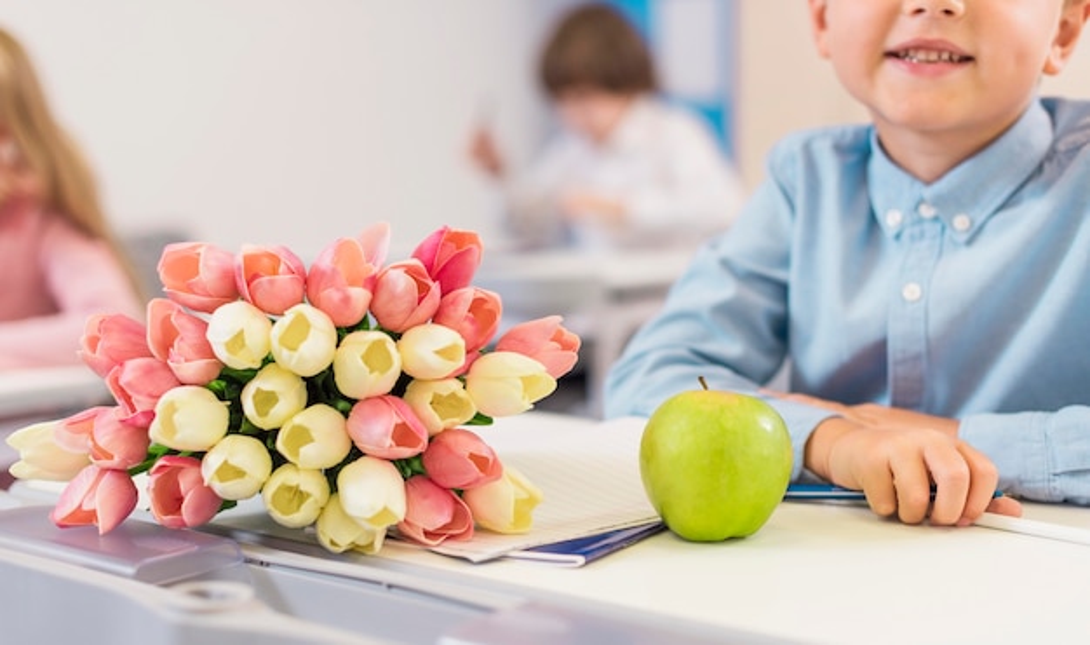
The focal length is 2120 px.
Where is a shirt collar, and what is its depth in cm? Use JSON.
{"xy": [960, 182], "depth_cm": 130.4}
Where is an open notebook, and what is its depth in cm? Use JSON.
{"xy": [566, 485], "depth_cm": 114.2}
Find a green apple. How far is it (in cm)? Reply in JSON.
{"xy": [714, 464], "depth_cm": 104.8}
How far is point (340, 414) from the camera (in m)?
1.02
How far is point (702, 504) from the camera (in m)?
1.04
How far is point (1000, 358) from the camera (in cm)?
131.3
